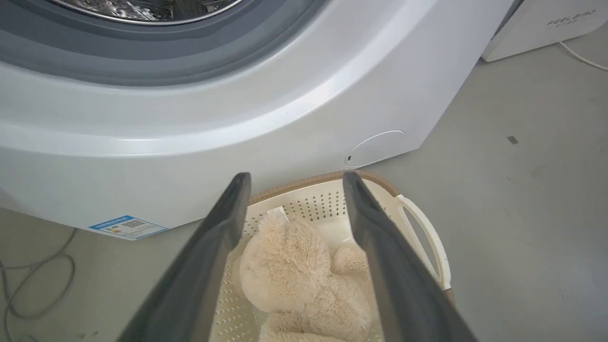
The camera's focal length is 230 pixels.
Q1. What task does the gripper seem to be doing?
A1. It seems to be picking up a fluffy beige plush toy from a basket or putting it in, next to a washing machine.

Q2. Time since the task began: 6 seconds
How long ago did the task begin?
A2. The task began 6 seconds ago.

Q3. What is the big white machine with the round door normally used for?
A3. Washing clothes

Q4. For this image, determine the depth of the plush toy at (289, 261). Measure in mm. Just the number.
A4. 303

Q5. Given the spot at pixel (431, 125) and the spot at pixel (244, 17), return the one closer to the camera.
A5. spot at pixel (244, 17)

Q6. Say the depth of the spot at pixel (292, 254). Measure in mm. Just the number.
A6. 306

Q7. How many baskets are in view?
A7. One

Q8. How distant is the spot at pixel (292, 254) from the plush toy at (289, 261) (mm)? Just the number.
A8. 10

